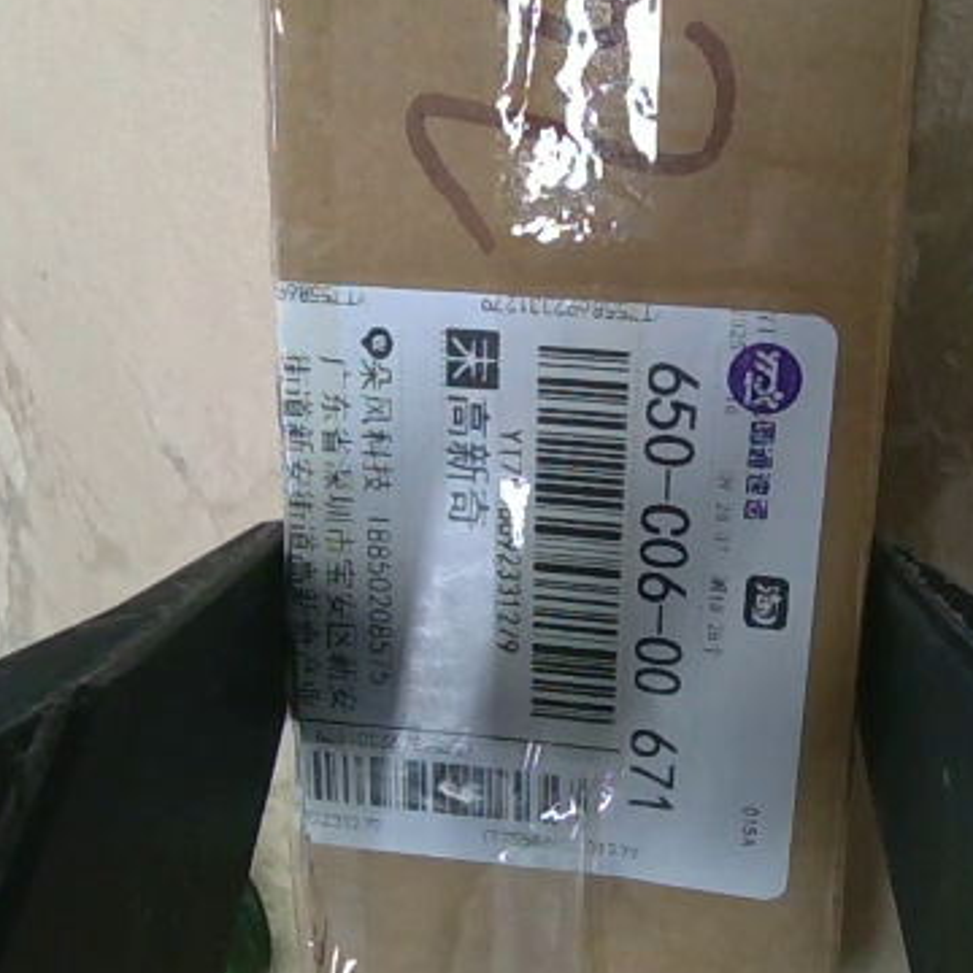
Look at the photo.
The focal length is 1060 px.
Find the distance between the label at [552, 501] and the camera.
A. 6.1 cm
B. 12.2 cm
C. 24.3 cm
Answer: B
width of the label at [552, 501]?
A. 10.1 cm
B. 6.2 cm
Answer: B
